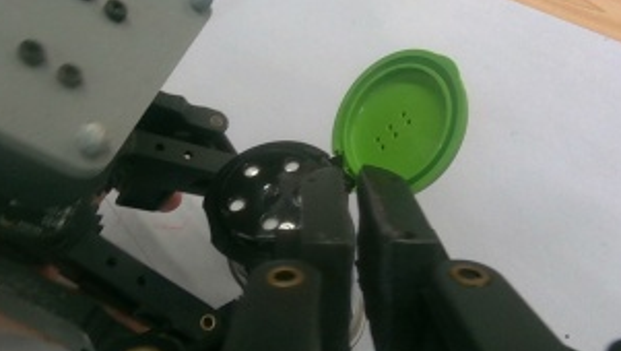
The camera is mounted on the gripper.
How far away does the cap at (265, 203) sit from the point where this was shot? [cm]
11.8 cm.
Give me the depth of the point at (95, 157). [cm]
6.7 cm.
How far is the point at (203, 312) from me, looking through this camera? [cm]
12.0 cm.
